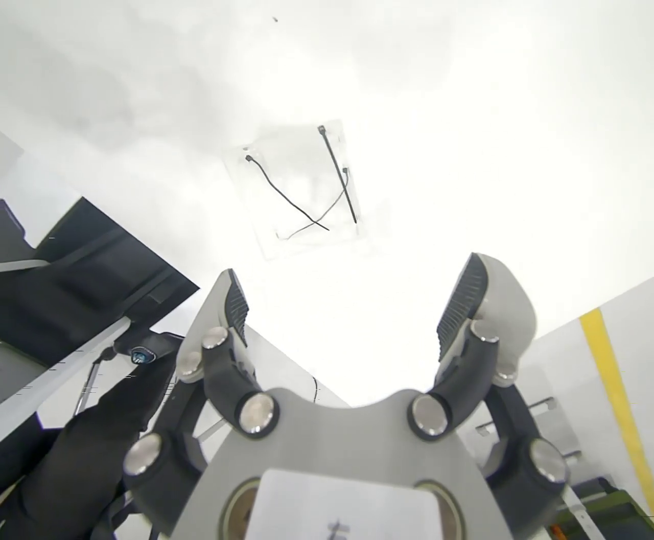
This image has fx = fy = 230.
what's the real distance the surface at (611,219) to the surface at (378,340)
In centimetres, please. No need to be exact. 29 centimeters
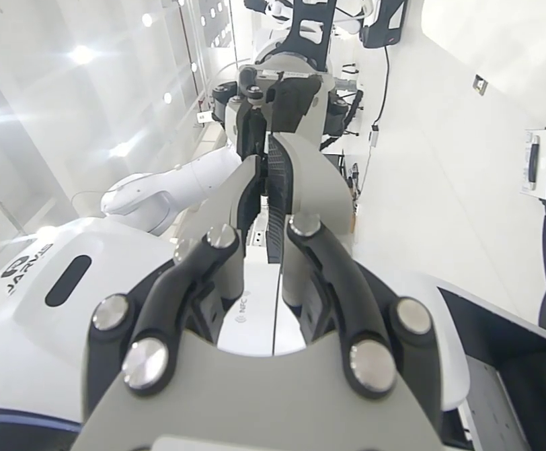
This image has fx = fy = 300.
what's the real distance the surface at (45,115) to the surface at (231,334)
In centimetres, please. No need to be exact. 534 centimeters
